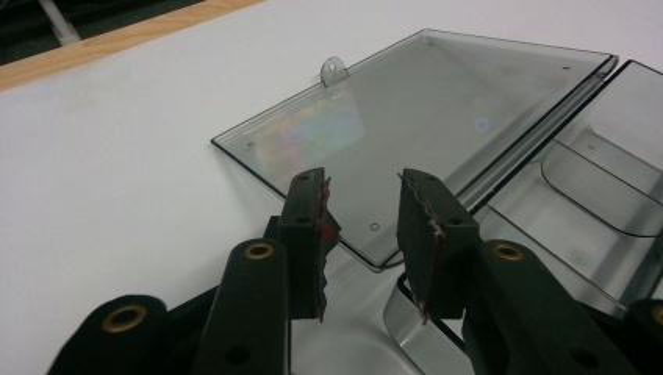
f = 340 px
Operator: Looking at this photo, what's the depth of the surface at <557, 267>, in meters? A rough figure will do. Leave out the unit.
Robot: 0.15
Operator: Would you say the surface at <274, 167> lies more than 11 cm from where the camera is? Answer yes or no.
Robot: Yes.
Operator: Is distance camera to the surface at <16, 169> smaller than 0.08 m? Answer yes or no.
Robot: No.
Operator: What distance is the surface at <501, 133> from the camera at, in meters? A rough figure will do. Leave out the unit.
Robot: 0.20
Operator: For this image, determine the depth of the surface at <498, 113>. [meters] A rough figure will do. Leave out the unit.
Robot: 0.21
